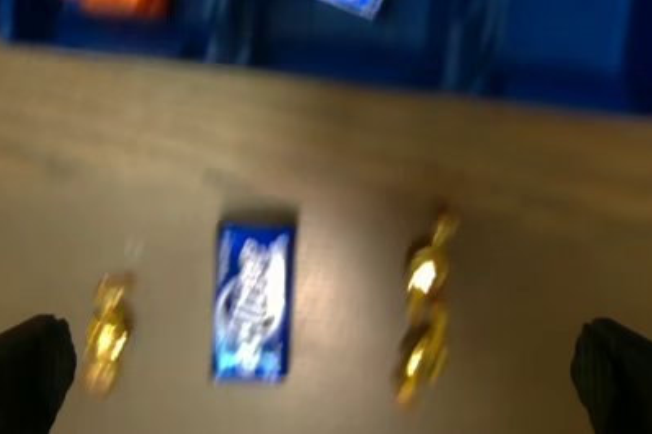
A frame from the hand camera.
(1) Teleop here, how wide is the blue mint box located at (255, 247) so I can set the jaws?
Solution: I'd estimate 3.7 cm.
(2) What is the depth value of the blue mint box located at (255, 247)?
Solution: I'd say 25.5 cm.
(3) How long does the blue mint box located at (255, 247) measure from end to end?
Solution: I'd say 7.6 cm.
